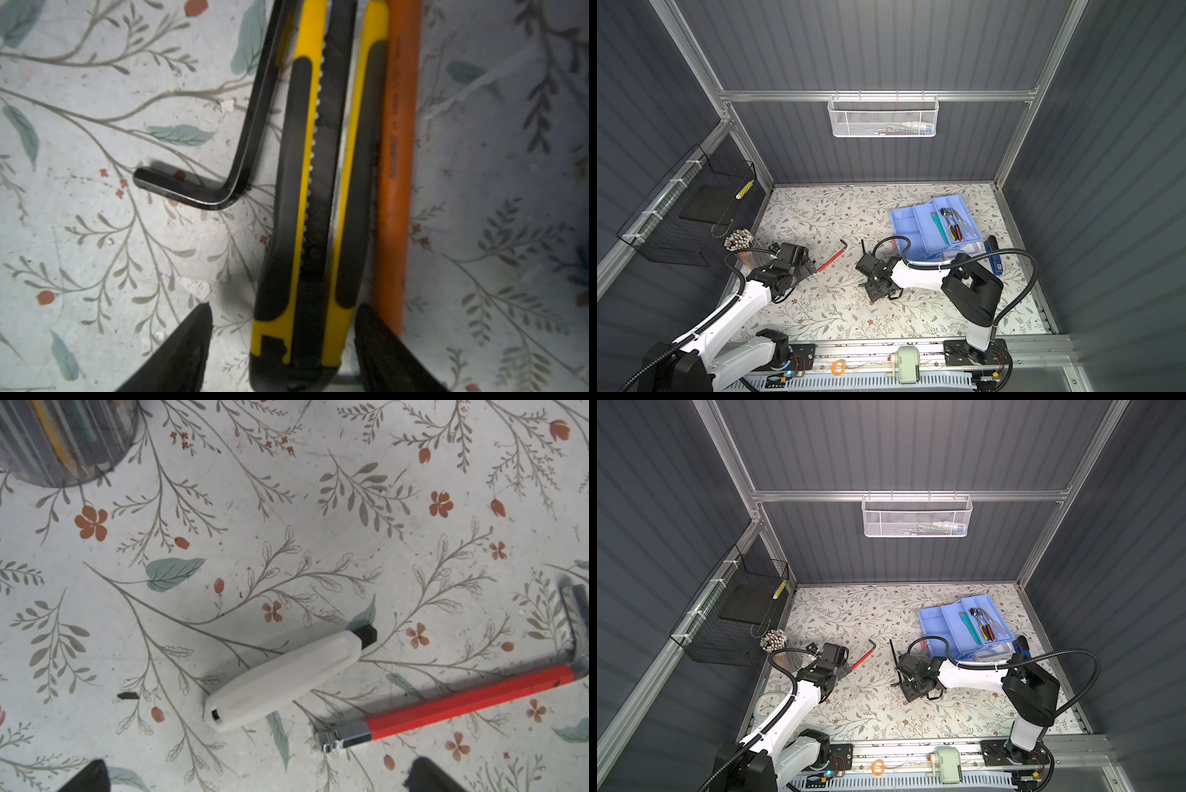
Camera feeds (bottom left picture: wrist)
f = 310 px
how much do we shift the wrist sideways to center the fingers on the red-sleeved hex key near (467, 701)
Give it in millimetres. Looks like 116 millimetres to the right.
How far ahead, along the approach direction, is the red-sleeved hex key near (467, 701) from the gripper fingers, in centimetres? About 6.4 centimetres, forward only.
